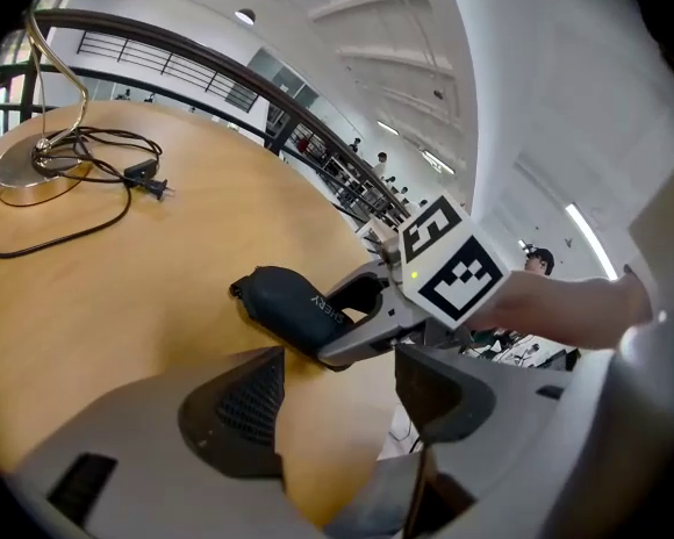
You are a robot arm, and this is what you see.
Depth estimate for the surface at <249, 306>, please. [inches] roughly 6.7 in
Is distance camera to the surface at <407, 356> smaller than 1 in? no
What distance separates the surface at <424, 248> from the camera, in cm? roughly 11.3 cm
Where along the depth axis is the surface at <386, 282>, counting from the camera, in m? roughly 0.183 m
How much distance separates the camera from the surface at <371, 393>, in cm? roughly 24.2 cm
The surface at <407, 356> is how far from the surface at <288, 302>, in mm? roughly 125 mm
